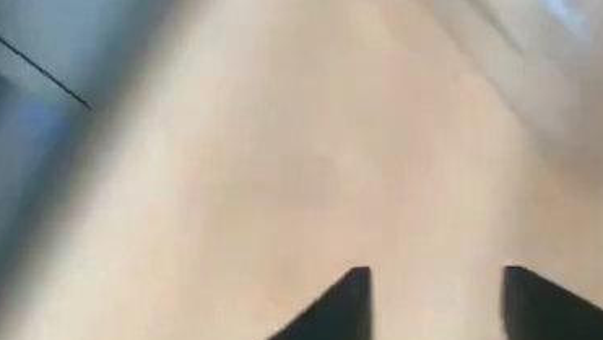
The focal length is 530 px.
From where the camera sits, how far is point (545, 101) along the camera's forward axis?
0.882ft

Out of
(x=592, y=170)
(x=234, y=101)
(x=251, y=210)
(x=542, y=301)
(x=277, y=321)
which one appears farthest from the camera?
(x=234, y=101)

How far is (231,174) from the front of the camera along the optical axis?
1.130 ft

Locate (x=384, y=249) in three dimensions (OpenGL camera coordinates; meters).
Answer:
(0.044, -0.042, -0.272)

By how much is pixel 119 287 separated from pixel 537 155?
258 millimetres

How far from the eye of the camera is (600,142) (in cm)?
24.5

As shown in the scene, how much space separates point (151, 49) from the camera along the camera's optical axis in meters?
0.444

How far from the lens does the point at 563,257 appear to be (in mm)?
228

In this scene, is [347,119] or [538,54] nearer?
[538,54]

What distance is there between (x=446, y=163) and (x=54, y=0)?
7.387 ft

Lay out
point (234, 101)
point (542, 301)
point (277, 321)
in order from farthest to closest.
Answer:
point (234, 101) → point (277, 321) → point (542, 301)

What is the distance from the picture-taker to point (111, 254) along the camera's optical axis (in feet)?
1.170

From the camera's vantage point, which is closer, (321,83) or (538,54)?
(538,54)

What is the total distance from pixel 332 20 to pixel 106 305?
0.236m

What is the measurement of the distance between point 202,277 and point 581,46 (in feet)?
0.828

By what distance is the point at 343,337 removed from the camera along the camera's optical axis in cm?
7.3

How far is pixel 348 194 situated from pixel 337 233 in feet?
0.078

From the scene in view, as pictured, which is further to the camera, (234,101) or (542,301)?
(234,101)

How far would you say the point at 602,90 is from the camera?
25.7cm

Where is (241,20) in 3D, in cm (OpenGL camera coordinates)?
(-4.3, 11.3, -41.5)

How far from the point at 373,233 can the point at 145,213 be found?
0.160 meters

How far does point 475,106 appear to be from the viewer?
28.8 cm

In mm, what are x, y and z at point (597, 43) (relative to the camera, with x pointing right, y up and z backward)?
(163, 71, -271)
